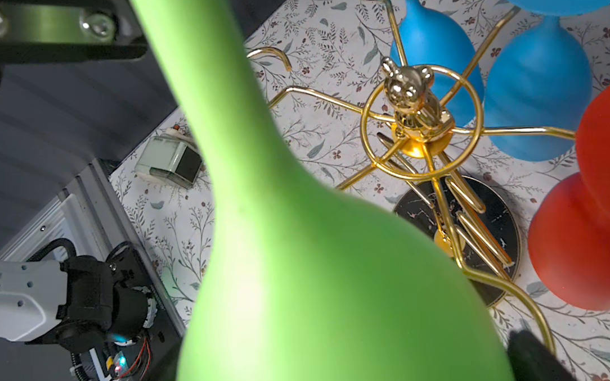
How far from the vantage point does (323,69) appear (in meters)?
0.615

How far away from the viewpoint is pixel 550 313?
38.3 centimetres

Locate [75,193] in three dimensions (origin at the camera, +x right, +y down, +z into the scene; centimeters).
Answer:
(-40.1, -0.3, 75.3)

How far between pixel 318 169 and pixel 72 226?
450mm

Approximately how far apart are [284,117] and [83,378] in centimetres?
43.6

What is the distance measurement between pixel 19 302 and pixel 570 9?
20.95 inches

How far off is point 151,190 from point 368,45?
424mm

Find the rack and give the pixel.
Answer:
(461,217)

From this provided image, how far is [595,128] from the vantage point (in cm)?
14.5

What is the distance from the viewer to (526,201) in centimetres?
42.4

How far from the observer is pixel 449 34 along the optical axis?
28.1 cm

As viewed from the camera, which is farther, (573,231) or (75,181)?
(75,181)

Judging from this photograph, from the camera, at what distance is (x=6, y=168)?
0.690 metres

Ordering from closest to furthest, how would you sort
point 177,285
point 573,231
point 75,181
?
point 573,231 → point 177,285 → point 75,181

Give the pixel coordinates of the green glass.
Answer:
[337, 332]

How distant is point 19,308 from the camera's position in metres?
0.443

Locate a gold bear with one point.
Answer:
(411, 98)

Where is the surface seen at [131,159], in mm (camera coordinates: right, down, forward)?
(-299, -58, 724)

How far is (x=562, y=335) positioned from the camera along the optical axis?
374mm

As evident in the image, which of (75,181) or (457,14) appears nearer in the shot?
(457,14)
